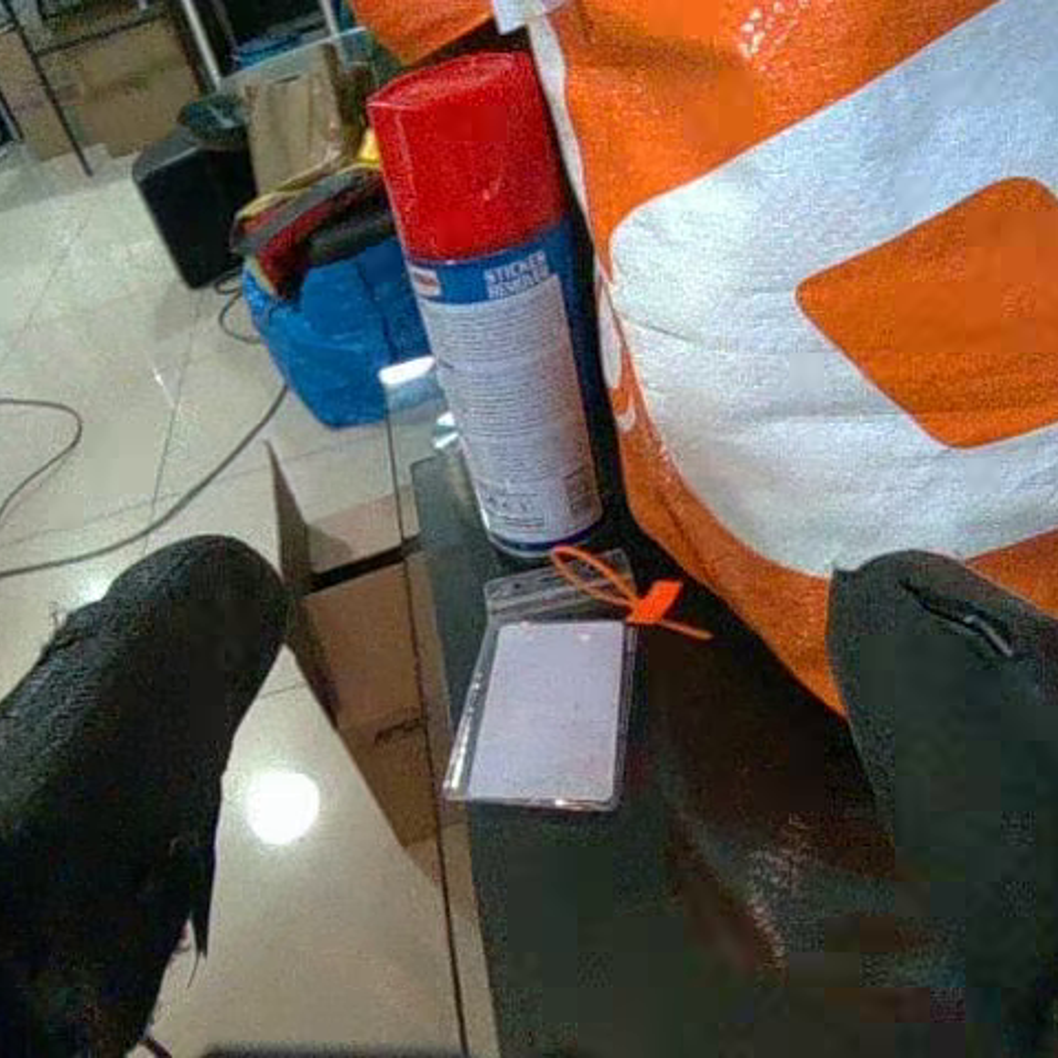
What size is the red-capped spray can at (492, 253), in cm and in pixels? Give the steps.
True size ≈ 19.9 cm
Edges: (445, 64), (564, 541)
Size in the image = √((564 − 445)² + (541 − 64)²) = 492 px
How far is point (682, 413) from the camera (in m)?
0.257
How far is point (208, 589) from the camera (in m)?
0.086
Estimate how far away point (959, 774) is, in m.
0.075
